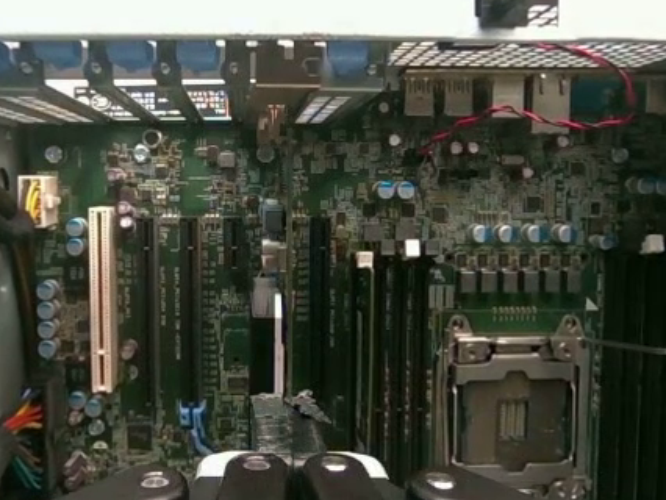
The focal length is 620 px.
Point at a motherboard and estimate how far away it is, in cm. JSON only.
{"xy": [369, 267], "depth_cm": 27.2}
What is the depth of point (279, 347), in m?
0.22
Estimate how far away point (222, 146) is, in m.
0.29
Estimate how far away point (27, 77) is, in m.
0.18
